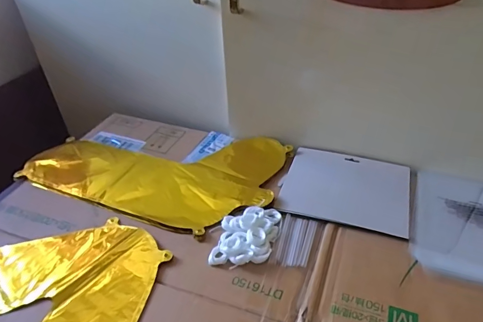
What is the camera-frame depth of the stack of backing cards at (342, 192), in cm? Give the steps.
Edges: (281, 178), (409, 205)
Actual size parallel to the image plane ≈ 20.4 cm
Apparent size = √((409 - 281)² + (205 - 178)²) = 131 px
Focal length ≈ 370 px
Distance = focal length × actual size / apparent size = 370 × 20.4 / 131 = 57.6 cm
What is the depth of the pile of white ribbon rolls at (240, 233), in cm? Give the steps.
Edges: (208, 264), (281, 214)
Actual size parallel to the image plane ≈ 11.6 cm
Apparent size = √((281 - 208)² + (264 - 214)²) = 88 px
Distance = focal length × actual size / apparent size = 370 × 11.6 / 88 = 48.8 cm
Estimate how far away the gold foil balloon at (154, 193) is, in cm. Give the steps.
Edges: (13, 176), (279, 170)
Actual size parallel to the image plane ≈ 43.7 cm
Apparent size = √((279 - 13)² + (176 - 170)²) = 266 px
Distance = focal length × actual size / apparent size = 370 × 43.7 / 266 = 60.8 cm
